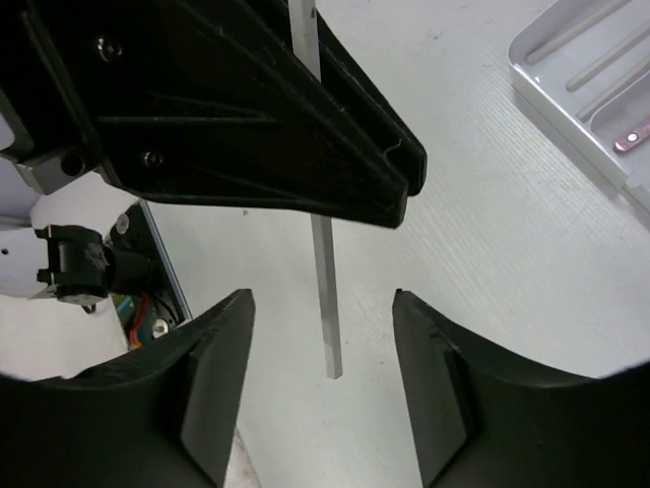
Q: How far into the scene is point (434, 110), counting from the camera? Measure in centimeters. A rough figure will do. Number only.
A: 38
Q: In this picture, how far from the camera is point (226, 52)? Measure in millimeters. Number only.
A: 85
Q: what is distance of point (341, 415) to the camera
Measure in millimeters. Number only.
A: 387
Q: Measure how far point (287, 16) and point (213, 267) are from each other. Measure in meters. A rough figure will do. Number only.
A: 0.43
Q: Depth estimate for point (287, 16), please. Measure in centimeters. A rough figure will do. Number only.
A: 10
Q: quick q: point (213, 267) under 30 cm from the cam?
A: Nope
